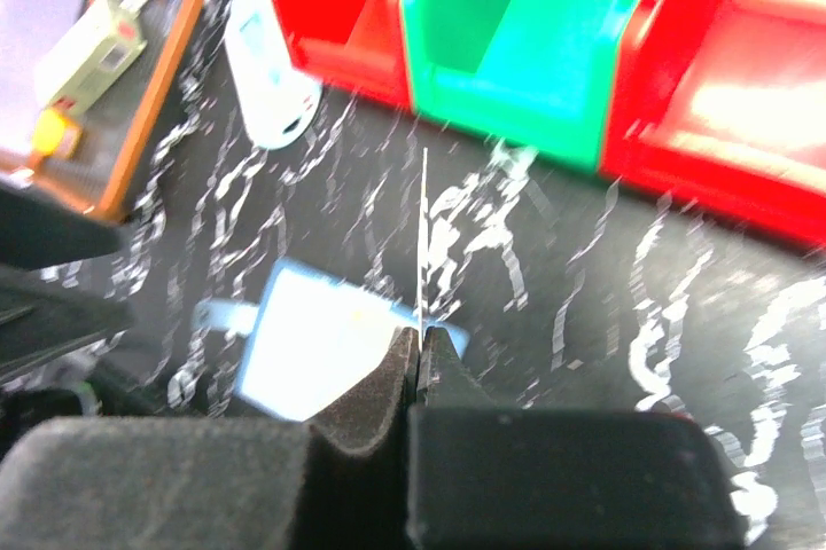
Advance the TCP 4.7 centimetres along its approach direction: would it remain short of the red bin seen at (787, 172)? Answer in JSON.
=> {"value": true}
Is the target, the green bin seen at (512, 69), left or right of where the fingers are? Answer in JSON.
=> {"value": "right"}
The green bin seen at (512, 69): how far in front of the fingers, along the direction the hand points? Answer in cm. Answer in JSON.
=> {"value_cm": 21.4}
Which side would I find the red bin seen at (787, 172) on relative to my fingers, left or right? Answer in JSON.
=> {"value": "right"}
